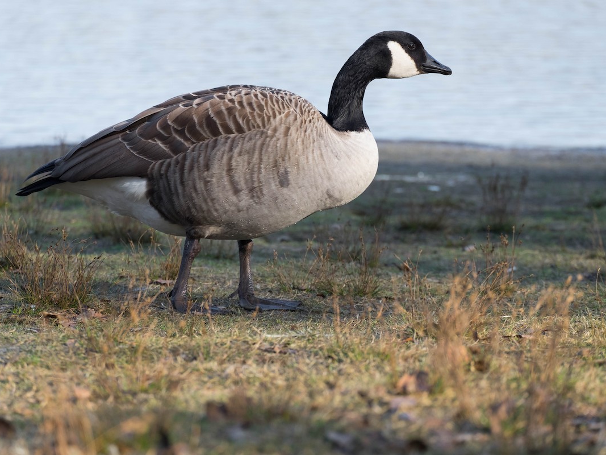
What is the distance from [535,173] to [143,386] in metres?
21.5

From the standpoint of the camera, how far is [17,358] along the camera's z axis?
9.32 m

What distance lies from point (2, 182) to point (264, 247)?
4222 millimetres

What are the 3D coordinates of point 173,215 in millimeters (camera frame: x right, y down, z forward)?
(-954, -86, 11509)

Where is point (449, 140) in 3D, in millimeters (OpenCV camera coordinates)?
(3471, -2051, 36994)

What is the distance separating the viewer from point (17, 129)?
3773cm

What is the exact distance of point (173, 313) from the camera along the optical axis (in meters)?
11.8

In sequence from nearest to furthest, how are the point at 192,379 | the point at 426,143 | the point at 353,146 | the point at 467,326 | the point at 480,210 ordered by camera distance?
the point at 192,379
the point at 467,326
the point at 353,146
the point at 480,210
the point at 426,143

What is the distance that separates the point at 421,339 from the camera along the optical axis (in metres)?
10.1

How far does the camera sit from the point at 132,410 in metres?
7.24

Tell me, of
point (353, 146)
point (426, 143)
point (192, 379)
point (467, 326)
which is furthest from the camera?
point (426, 143)

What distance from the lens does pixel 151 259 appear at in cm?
1518

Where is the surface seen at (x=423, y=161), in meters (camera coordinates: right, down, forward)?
(2.39, -1.30, 30.95)

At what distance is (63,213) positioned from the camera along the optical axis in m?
20.4

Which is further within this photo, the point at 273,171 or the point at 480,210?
the point at 480,210

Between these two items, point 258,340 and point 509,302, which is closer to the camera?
point 258,340

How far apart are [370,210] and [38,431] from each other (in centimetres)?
1501

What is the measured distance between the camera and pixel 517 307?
12661 mm

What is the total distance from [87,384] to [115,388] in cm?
45

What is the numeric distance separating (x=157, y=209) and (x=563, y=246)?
7659 mm

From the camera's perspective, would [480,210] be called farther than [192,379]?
Yes

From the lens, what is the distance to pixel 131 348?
31.3 ft

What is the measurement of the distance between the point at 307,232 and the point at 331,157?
7828 millimetres
